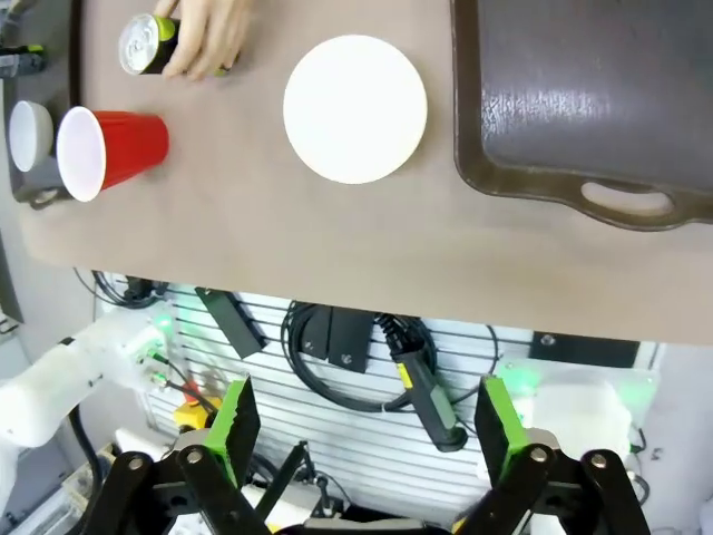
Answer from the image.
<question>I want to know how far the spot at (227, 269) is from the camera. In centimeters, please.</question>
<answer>I'd say 44.2cm.</answer>
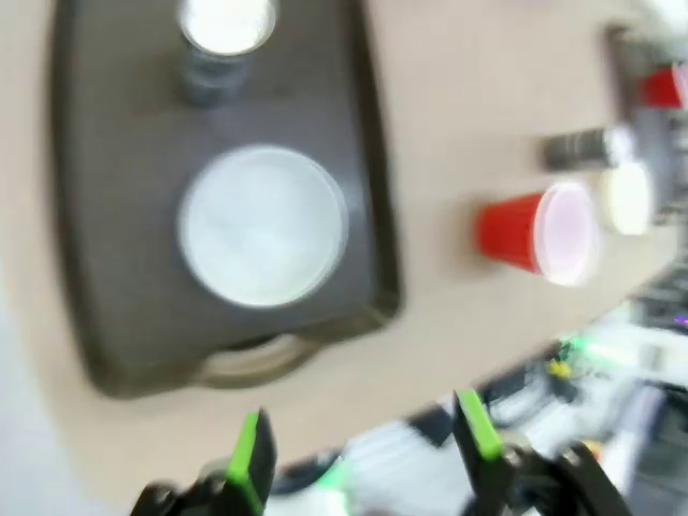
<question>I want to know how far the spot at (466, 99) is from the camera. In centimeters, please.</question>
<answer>I'd say 39.6cm.</answer>
